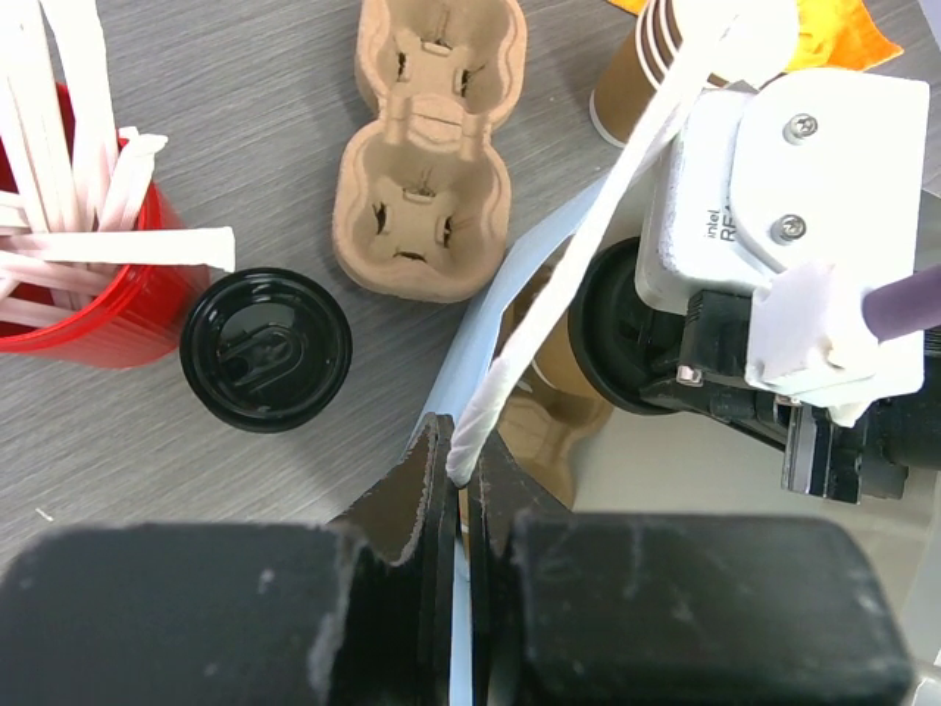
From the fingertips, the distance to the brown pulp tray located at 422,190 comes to 27.2 cm.
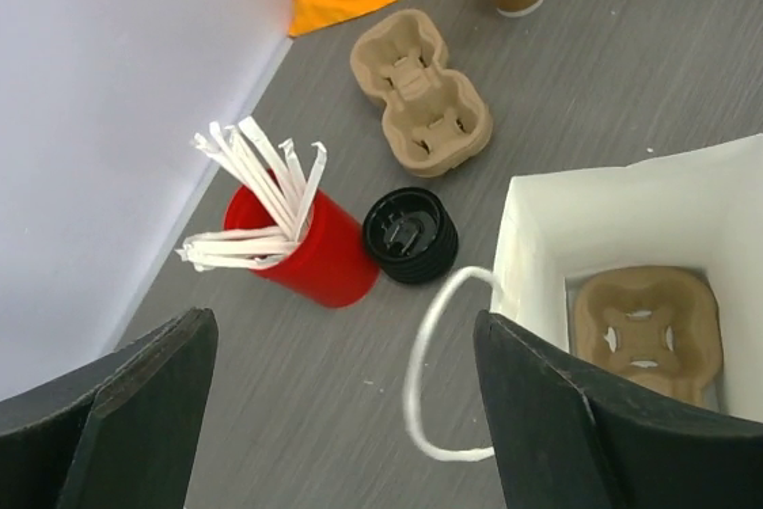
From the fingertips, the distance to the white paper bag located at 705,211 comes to 27.0 cm.
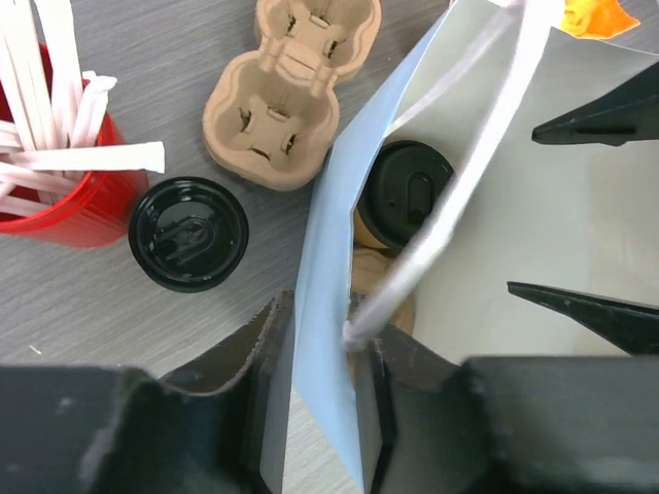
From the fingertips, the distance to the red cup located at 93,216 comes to 19.1 cm.
